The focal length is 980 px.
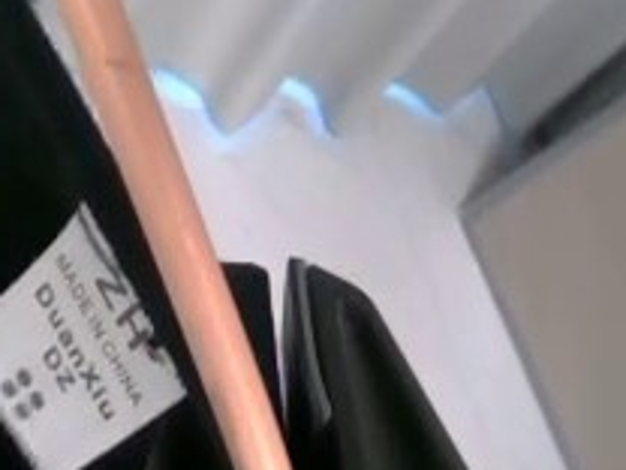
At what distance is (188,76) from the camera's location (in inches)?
57.82

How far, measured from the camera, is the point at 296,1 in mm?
1340

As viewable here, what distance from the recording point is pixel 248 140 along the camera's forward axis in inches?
59.21

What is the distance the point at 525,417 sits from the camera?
1.492m

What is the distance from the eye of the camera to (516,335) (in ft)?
5.100

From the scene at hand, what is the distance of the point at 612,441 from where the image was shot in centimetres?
143.2

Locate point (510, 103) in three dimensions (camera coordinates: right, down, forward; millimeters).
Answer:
(330, -220, 1744)

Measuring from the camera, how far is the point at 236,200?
143.9 centimetres

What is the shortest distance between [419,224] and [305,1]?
0.423 metres

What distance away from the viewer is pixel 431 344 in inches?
58.33

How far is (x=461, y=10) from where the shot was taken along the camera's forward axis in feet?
4.840

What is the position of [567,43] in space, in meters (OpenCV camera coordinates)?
(0.388, -0.293, 1.599)

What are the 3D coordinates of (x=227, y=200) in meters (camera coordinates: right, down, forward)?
(-0.128, -0.049, 1.433)
